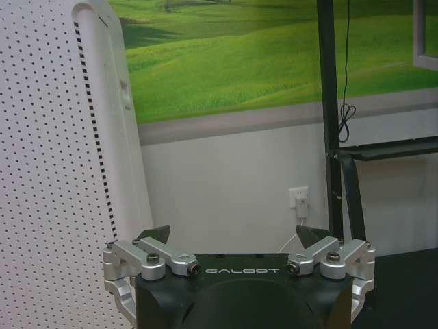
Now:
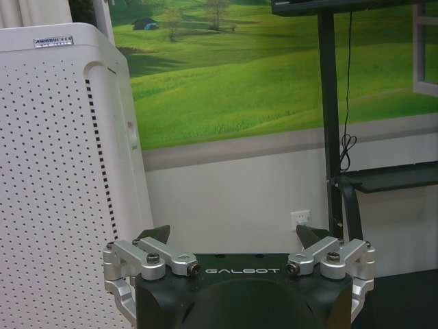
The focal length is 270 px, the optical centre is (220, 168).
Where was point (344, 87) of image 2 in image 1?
[343, 60]
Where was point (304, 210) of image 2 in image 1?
[302, 186]
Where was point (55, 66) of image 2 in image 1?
[42, 6]
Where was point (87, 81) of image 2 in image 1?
[75, 24]
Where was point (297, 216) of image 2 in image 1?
[295, 193]
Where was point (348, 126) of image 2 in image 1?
[347, 97]
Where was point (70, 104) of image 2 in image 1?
[58, 47]
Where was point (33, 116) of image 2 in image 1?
[19, 59]
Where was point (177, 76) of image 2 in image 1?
[173, 48]
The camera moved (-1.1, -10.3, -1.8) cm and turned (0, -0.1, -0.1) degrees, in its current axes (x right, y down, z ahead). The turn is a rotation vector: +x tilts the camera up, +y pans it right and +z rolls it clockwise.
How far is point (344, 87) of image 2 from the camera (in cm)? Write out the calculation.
Match in image 1: (343, 60)
Lens distortion: small
Without the rotation = (343, 60) rotated by (0, 0.1, 0.1) degrees = (344, 60)
Parallax in y = 60 - 87 = -27 px
Pixels from centre = 60 - 168 = -108 px
Depth = (focal length · move down - pixels from centre · move ahead) / parallax = (270 · (-10.3) - (-108) · (-1.8)) / (-27) = (-2781 - 194.4) / (-27) = -2975.4 / (-27) = 110.2 cm
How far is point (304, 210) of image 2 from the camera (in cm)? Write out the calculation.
Match in image 1: (302, 186)
Lens distortion: small
Without the rotation = (302, 186) rotated by (0, 0.1, 0.1) degrees = (302, 186)
Parallax in y = 186 - 210 = -24 px
Pixels from centre = 186 - 168 = 18 px
Depth = (focal length · move down - pixels from centre · move ahead) / parallax = (270 · (-10.3) - 18 · (-1.8)) / (-24) = (-2781 - (-32.4)) / (-24) = -2748.6 / (-24) = 114.5 cm
